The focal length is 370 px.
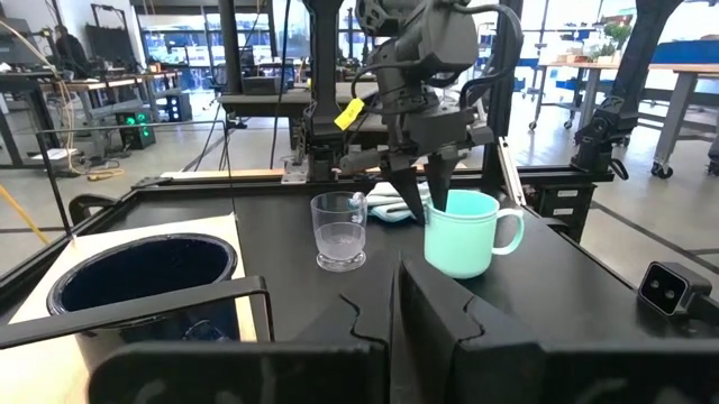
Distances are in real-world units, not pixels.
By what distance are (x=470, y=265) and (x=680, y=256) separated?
7.879ft

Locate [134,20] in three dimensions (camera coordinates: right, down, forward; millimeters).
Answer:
(-2565, -2081, 4041)

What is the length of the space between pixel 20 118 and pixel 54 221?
175.5cm

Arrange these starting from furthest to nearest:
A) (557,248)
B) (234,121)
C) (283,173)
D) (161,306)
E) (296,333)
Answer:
(234,121) → (283,173) → (557,248) → (296,333) → (161,306)

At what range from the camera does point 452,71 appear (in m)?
0.352

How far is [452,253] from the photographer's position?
424 millimetres

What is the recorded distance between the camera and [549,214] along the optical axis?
81.9 cm

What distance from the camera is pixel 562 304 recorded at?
396 mm

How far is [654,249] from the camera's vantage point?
7.095 feet

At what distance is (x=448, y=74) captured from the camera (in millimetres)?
379

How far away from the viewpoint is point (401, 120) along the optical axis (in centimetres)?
40.1

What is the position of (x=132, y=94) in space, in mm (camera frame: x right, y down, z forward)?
(-2489, -1199, 3890)

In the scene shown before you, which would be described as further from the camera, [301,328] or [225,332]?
[301,328]

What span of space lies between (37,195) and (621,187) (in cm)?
480.4

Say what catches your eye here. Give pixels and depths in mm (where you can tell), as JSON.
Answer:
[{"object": "turquoise mug", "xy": [463, 233], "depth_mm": 410}, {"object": "small dark box", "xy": [663, 285], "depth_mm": 381}, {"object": "clear glass cup", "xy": [340, 229]}]

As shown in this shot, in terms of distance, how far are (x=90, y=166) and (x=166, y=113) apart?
1.022 metres

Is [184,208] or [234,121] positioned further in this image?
[234,121]

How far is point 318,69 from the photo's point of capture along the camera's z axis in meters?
0.658
